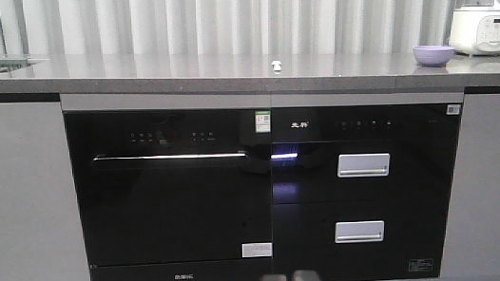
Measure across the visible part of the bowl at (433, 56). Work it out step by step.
Real size ≈ 11.3 cm
Endpoints: (414, 56), (451, 56)
Size in pixels = 451 - 414 = 37 px
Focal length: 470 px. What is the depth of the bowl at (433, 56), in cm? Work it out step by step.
Depth = focal length · real size / size in pixels = 470 · 11.3 / 37 = 143.5 cm
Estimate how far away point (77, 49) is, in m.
1.872
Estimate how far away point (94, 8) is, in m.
1.853
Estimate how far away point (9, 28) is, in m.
1.810
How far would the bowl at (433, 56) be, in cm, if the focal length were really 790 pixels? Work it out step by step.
Depth = focal length · real size / size in pixels = 790 · 11.3 / 37 = 241.3 cm
